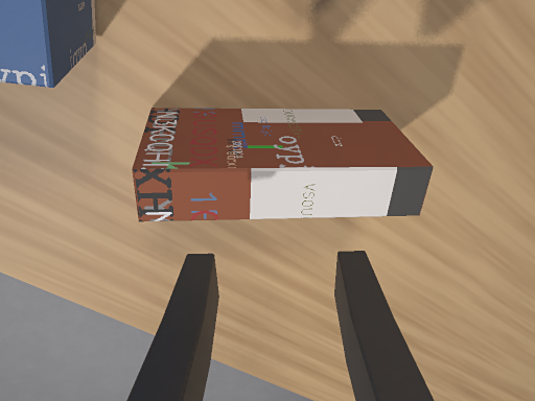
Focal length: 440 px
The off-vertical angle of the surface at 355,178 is 90 deg.
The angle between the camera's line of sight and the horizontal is 57 deg.
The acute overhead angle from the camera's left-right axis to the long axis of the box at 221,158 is 3 deg.
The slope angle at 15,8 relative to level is 0 deg.
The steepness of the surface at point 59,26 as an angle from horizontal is 90 deg.
